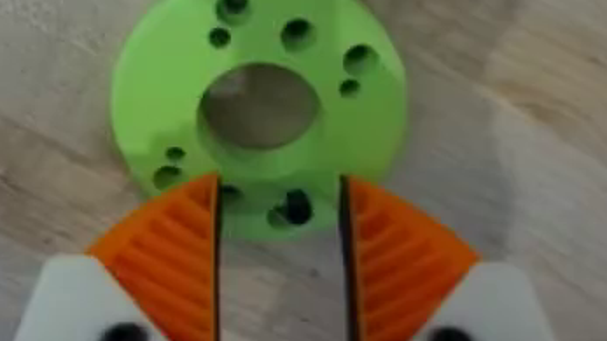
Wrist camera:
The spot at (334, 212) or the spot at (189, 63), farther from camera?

The spot at (334, 212).

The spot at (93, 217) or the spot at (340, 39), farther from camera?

The spot at (93, 217).

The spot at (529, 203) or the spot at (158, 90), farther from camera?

The spot at (529, 203).

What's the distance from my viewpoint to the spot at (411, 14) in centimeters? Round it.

20 centimetres.

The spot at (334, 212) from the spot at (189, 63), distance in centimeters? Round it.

7 centimetres.

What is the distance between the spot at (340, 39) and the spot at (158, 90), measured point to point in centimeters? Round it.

5 centimetres.

